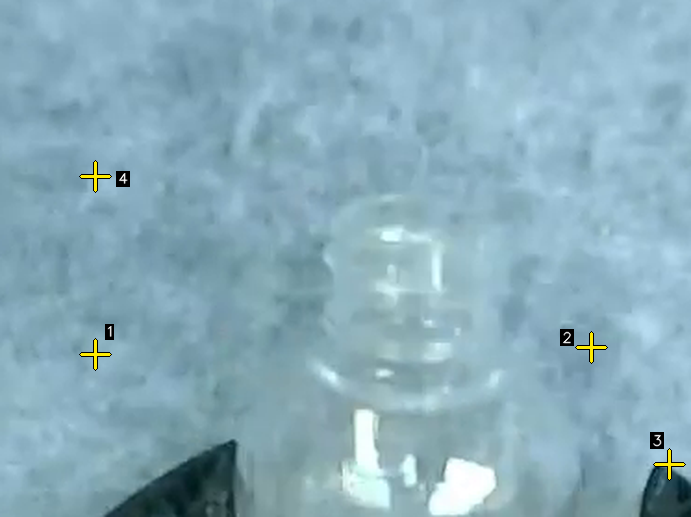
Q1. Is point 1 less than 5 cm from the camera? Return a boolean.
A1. False

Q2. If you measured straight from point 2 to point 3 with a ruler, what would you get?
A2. 2.3 cm.

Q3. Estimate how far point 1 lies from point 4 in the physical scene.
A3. 2.6 cm.

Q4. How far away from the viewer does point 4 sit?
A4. 10.9 cm.

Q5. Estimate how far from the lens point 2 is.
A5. 11.6 cm.

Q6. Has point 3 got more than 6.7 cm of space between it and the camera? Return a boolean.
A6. True

